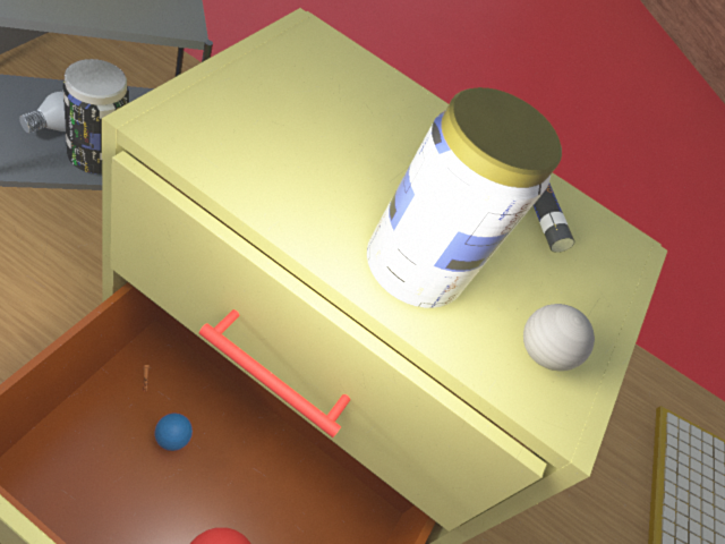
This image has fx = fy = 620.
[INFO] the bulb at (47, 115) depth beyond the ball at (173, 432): 7.8 inches
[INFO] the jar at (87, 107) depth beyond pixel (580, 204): 6.3 inches
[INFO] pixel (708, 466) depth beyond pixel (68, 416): 10.2 inches
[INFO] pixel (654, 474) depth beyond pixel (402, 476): 13.9 inches
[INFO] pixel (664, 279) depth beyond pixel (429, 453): 86.7 inches
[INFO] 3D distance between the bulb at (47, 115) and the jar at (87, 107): 4.8 inches
